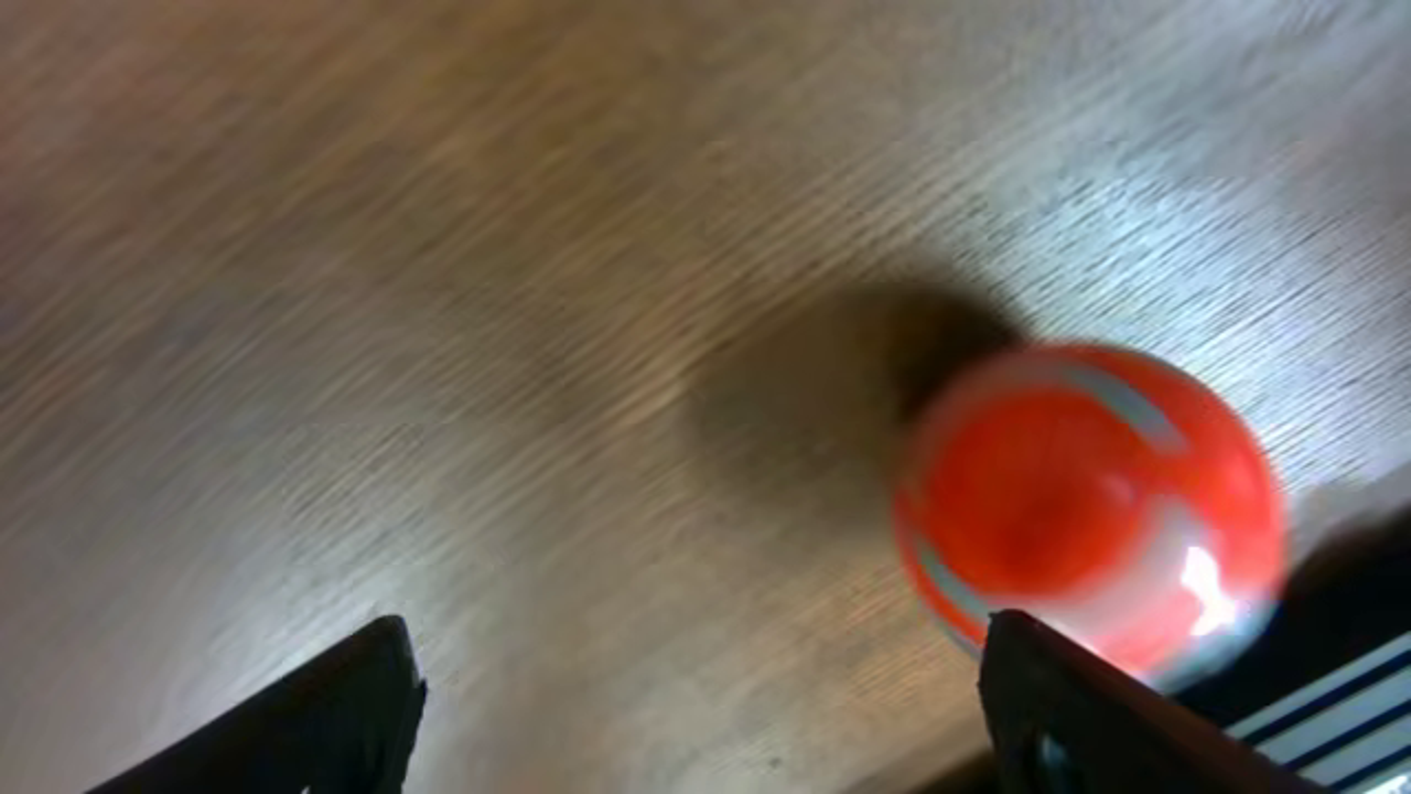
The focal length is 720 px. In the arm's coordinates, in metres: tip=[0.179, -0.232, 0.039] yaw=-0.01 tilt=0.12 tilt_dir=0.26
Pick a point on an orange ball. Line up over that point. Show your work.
Orange ball: pixel (1090, 506)
Going straight down, the gripper lands at: (674, 463)
Offset right in the picture ~ 0.059 m
Offset up in the picture ~ 0.014 m, after correcting for the viewing angle (in raw pixels, the point is below the landing spot)
Picture right, in the arm's axes = (cos(yaw), sin(yaw)) = (cos(-0.01), sin(-0.01)) = (1.000, -0.010)
Picture up, in the arm's axes = (-sin(yaw), cos(yaw)) = (0.010, 1.000)
Move = offset right * picture right + offset up * picture up = 0.059 * (1.000, -0.010) + 0.014 * (0.010, 1.000) = (0.059, 0.013) m
New position = tip + move = (0.179, -0.232) + (0.059, 0.013) = (0.238, -0.219) m
Distance to move = sqrt(0.059**2 + 0.013**2) = 0.060 m
Lined up already (within 0.02 m)? 0.060 >= 0.02, so no
